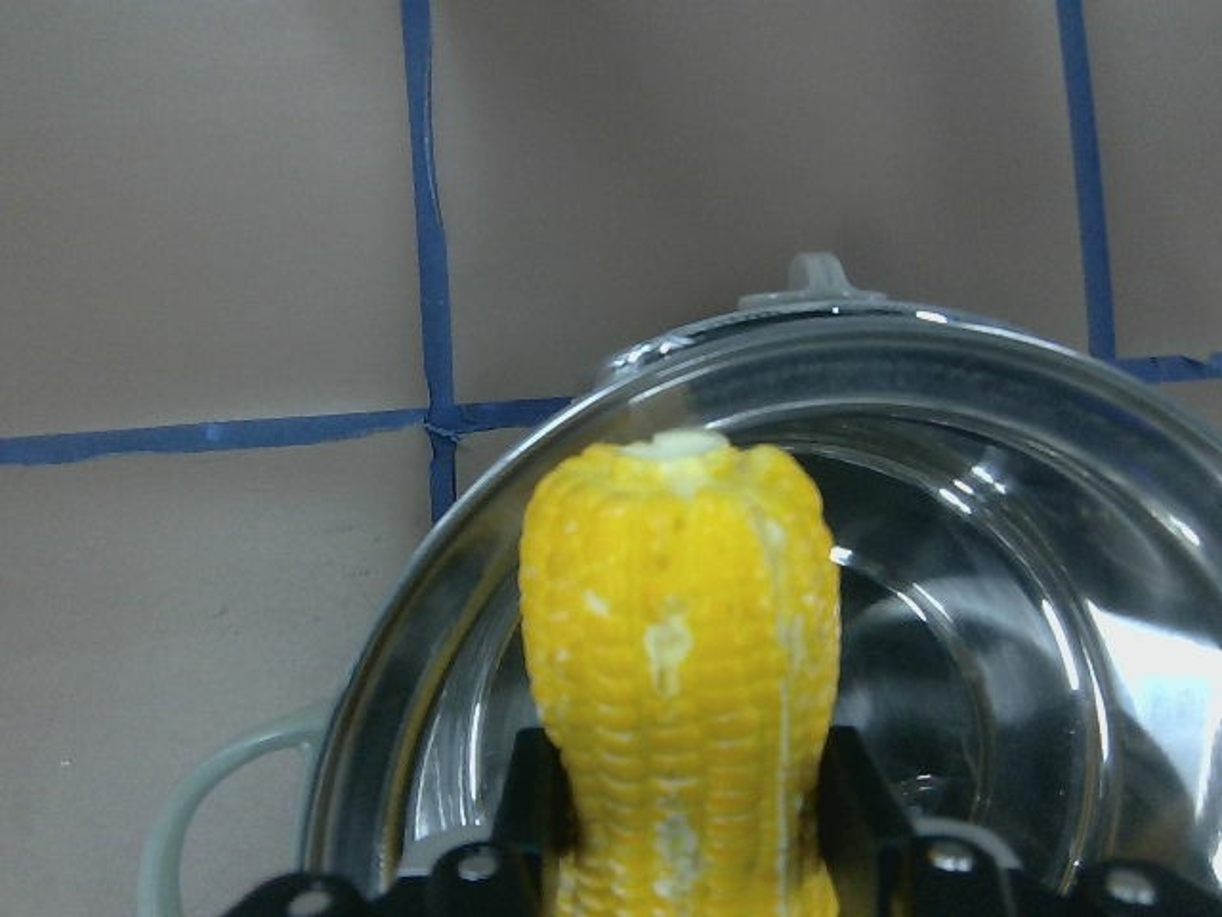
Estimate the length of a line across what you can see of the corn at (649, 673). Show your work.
Physical span ≈ 5.2 cm
Edges: (529, 673), (837, 673)
Span in the image = 837 - 529 = 308 px
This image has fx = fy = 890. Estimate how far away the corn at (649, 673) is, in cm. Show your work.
Distance = focal length * physical span / span in the image = 890 * 5.2 / 308 = 15.0 cm
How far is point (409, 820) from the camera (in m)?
0.137
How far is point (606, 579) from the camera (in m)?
0.142
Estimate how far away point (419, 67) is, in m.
0.311
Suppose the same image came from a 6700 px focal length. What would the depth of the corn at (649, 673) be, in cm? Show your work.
Distance = focal length * physical span / span in the image = 6700 * 5.2 / 308 = 113.1 cm
